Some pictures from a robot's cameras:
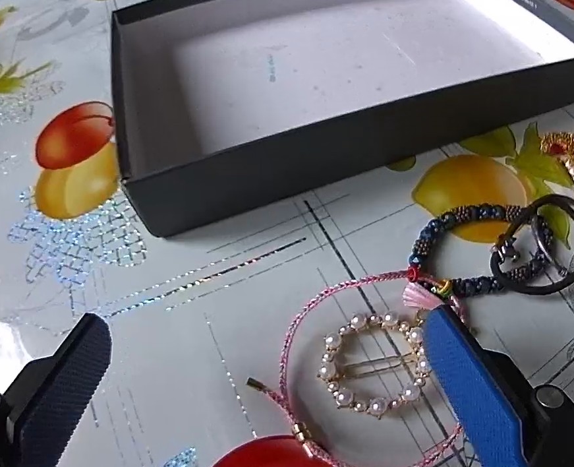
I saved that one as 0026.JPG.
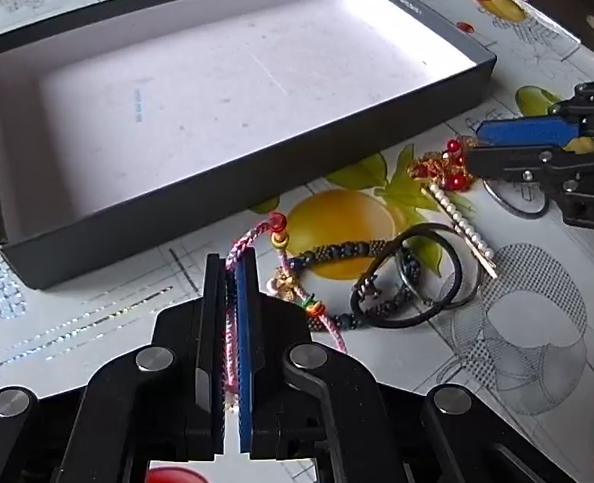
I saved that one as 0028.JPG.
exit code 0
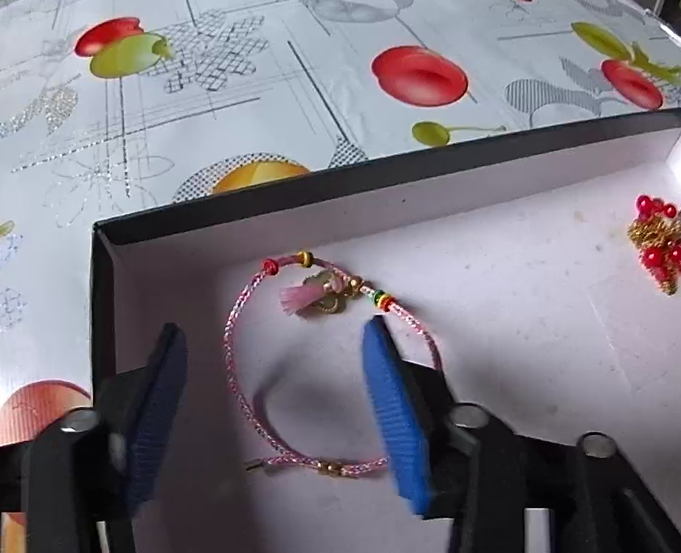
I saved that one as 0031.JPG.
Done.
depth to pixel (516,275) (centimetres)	17
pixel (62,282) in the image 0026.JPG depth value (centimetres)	16
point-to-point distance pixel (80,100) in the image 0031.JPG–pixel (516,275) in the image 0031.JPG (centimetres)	25
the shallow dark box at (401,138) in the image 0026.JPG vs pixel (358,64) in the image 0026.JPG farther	pixel (358,64) in the image 0026.JPG
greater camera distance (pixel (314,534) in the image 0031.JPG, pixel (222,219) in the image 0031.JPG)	pixel (222,219) in the image 0031.JPG
